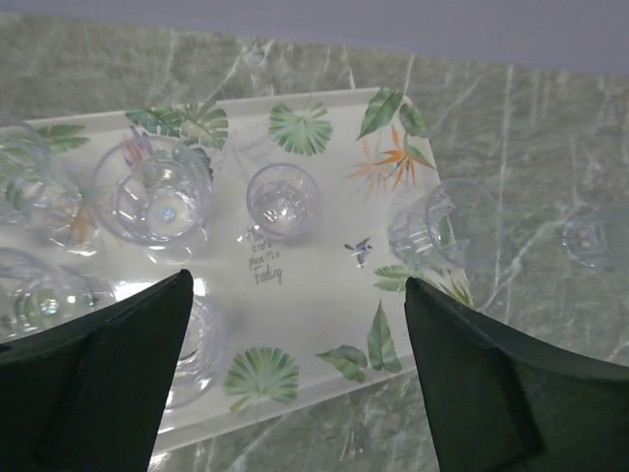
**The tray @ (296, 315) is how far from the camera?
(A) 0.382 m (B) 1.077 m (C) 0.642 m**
A

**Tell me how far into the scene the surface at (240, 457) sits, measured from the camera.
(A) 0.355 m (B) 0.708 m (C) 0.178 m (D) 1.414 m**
A

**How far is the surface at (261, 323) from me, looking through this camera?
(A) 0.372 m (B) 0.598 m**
A

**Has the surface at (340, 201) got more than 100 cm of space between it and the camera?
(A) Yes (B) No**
B

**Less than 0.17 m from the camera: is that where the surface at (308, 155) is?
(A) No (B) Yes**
A

